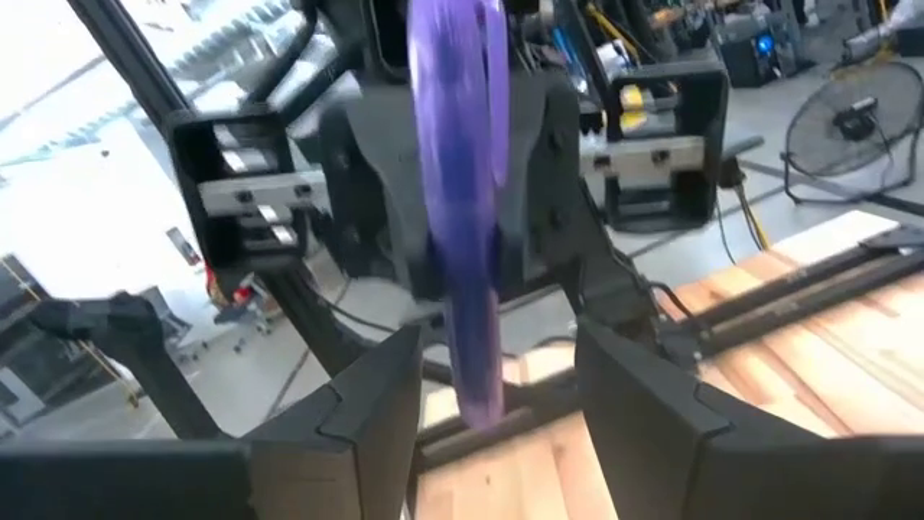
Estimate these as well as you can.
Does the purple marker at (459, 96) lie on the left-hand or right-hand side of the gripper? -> Left.
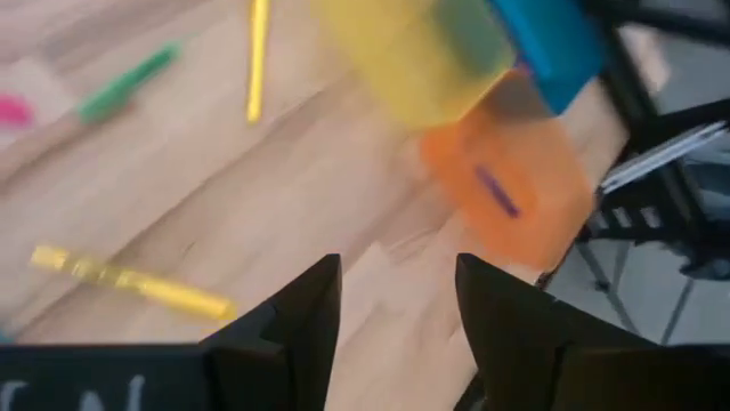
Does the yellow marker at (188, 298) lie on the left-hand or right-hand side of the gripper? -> Left.
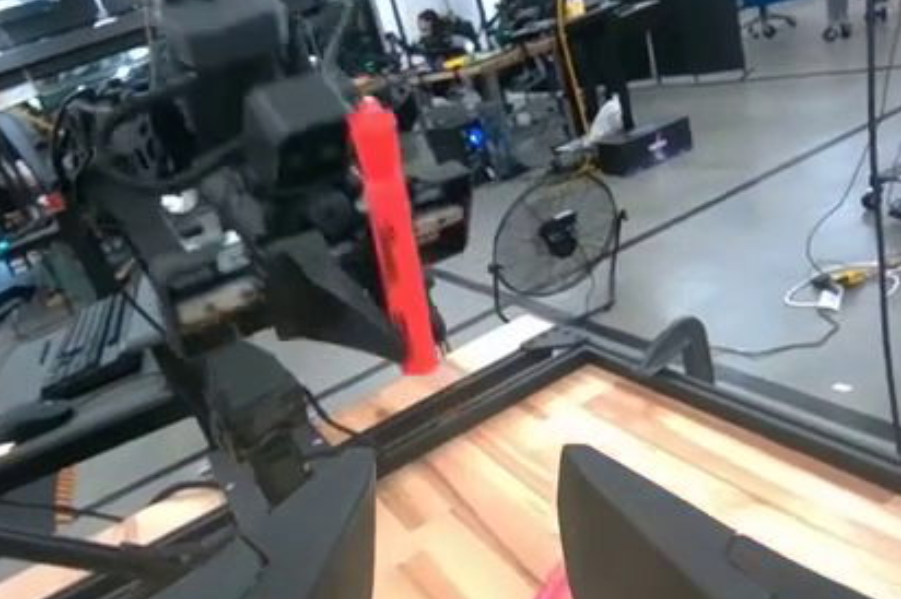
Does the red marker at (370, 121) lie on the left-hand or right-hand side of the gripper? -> Left.
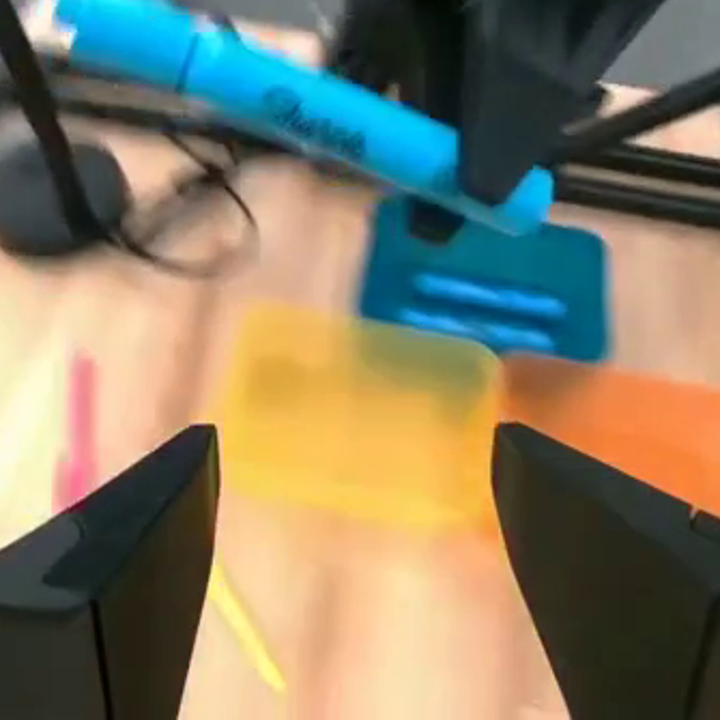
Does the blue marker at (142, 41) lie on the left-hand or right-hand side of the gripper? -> Left.
